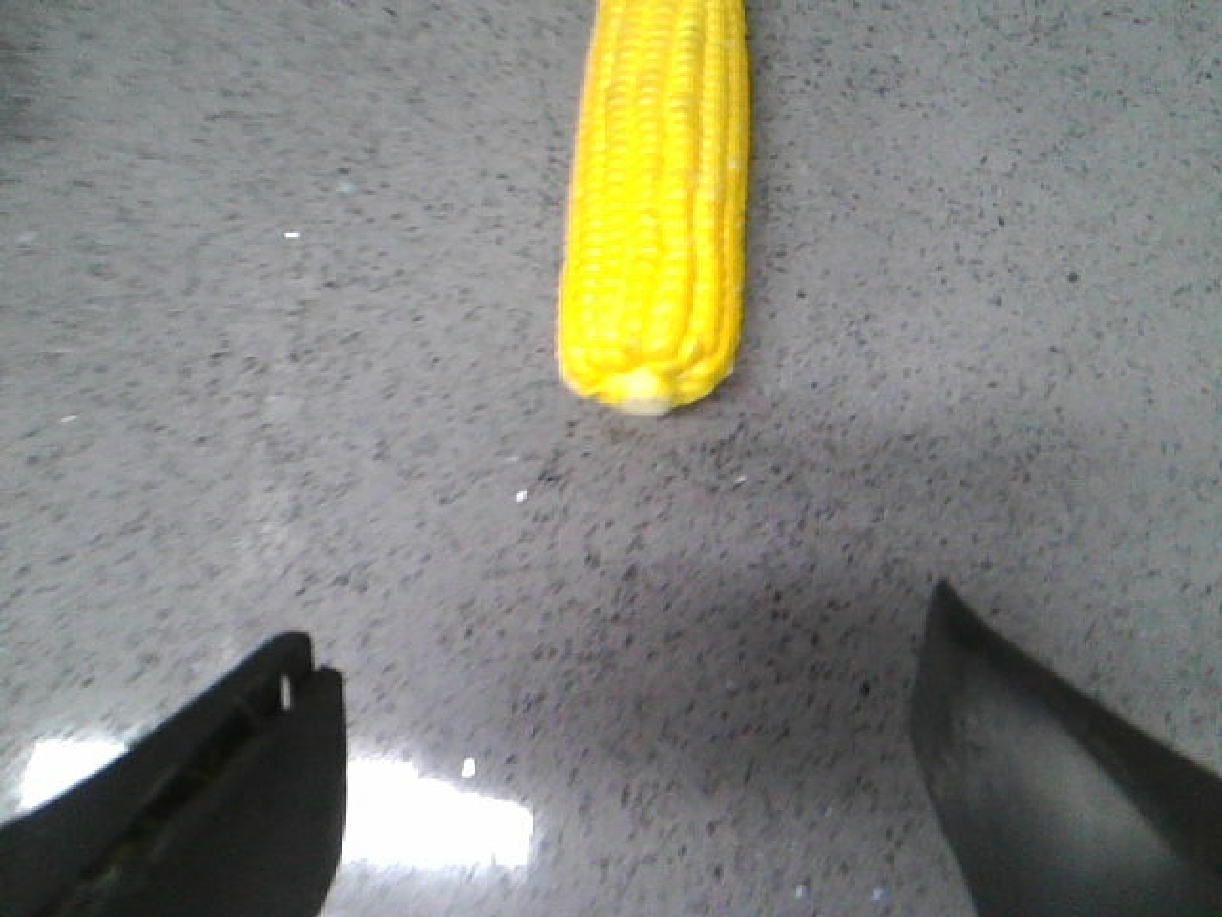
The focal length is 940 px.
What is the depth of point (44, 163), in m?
0.290
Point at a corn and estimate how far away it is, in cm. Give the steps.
Location: (652, 285)
Edges: (569, 199), (744, 211)
Apparent span = sqrt((744 - 569)^2 + (211 - 199)^2) = 175 px
Real span ≈ 4.7 cm
Distance = focal length * real span / apparent span = 940 * 4.7 / 175 = 25.2 cm
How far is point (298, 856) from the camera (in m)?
0.102
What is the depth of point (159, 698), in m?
0.254
